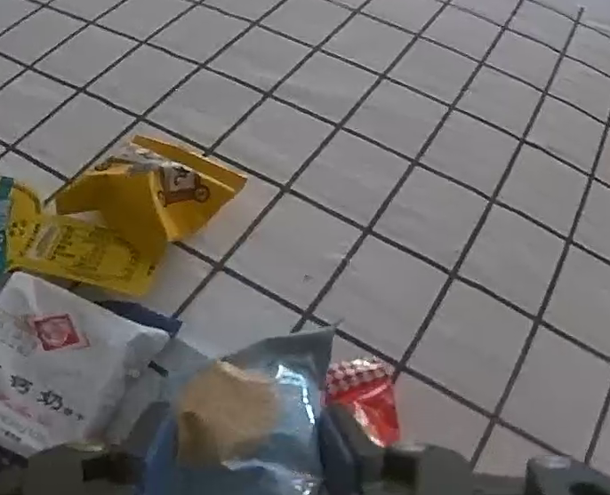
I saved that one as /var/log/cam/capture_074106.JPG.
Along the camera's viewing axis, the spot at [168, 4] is 35.9 centimeters out.
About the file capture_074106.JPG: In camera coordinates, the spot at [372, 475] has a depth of 10.0 centimeters.
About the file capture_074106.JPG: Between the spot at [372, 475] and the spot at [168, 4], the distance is 32.5 centimeters.
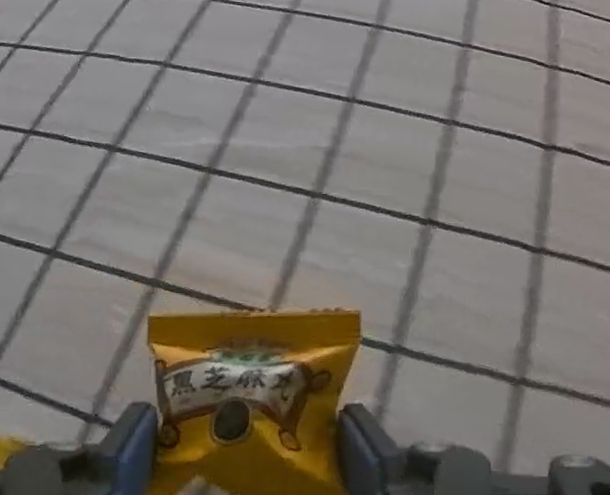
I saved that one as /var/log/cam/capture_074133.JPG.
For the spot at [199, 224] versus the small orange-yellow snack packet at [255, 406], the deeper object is the spot at [199, 224].
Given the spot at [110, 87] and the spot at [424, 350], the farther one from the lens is the spot at [110, 87].
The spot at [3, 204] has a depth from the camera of 22.7 centimeters.
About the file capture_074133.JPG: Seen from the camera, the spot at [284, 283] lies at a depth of 20.9 centimeters.
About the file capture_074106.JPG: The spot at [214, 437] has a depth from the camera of 12.5 centimeters.
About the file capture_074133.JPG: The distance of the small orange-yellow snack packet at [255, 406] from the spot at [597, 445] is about 11.2 centimeters.
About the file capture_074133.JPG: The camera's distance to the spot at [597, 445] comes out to 17.8 centimeters.
